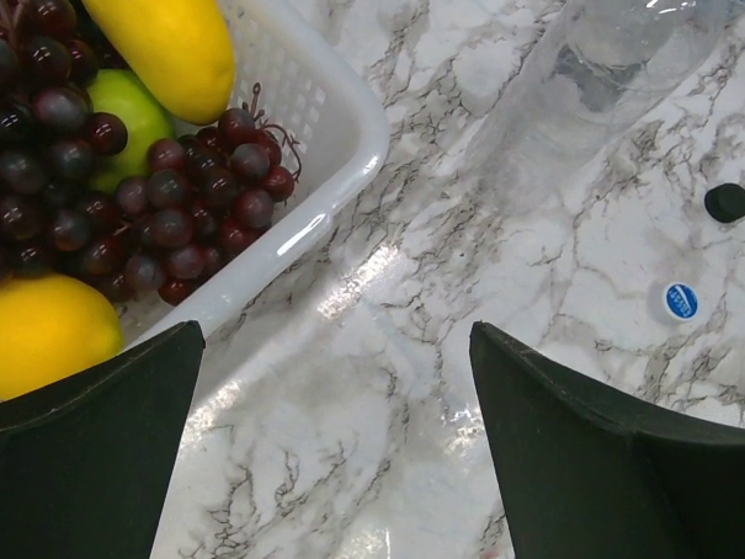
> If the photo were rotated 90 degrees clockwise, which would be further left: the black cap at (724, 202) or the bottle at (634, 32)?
the black cap
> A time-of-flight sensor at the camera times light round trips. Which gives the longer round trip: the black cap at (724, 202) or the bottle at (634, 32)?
the black cap
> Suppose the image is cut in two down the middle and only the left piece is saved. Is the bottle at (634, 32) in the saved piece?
no
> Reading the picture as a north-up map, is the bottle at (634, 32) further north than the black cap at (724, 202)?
yes
